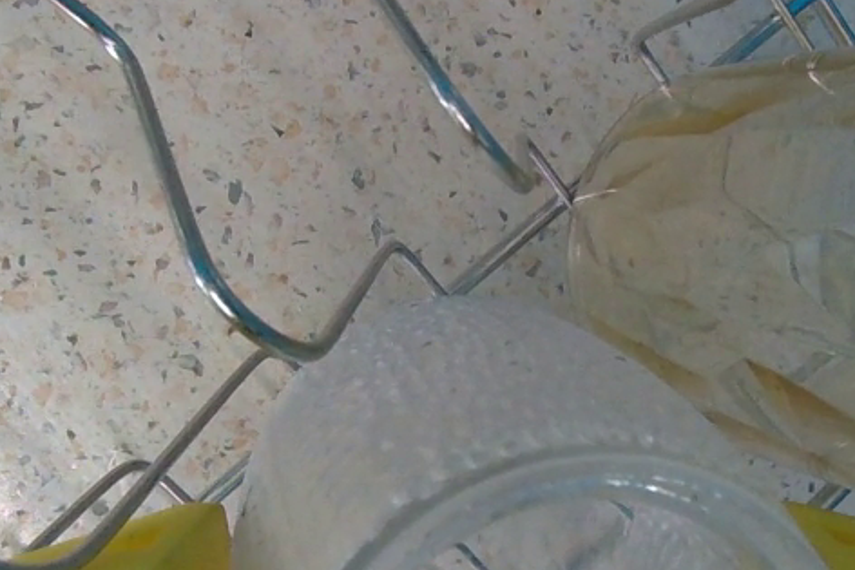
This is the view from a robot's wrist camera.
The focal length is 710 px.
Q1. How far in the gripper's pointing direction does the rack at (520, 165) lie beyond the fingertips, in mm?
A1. About 89 mm.

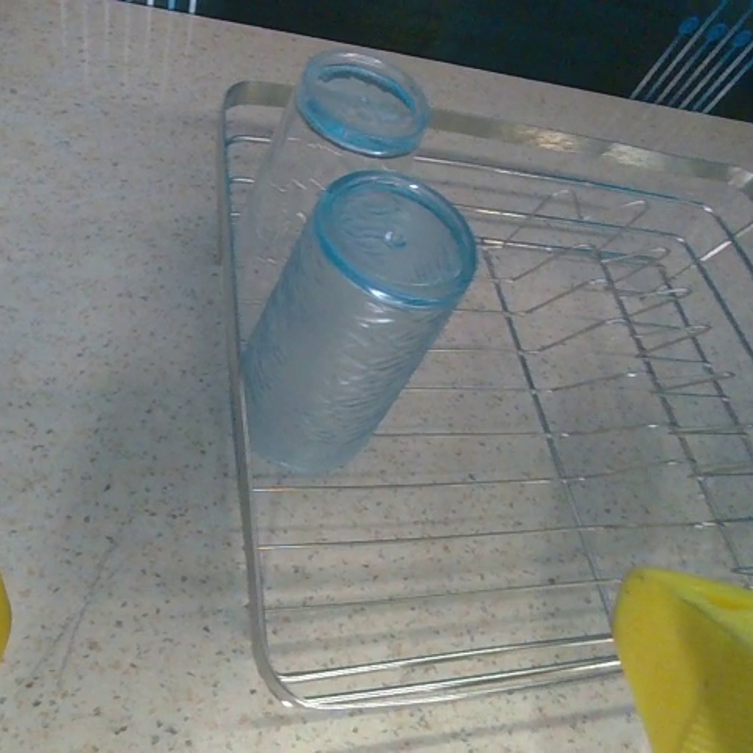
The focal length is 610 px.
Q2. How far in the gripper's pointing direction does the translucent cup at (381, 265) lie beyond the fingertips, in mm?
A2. About 146 mm.

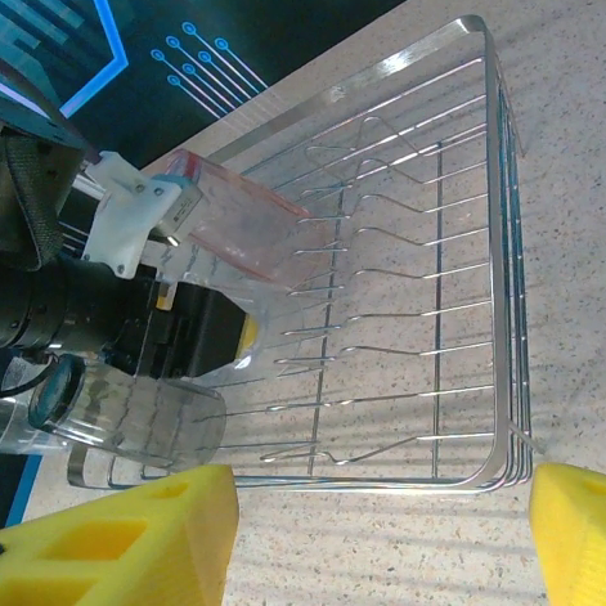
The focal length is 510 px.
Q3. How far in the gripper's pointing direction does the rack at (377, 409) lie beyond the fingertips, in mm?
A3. About 253 mm.

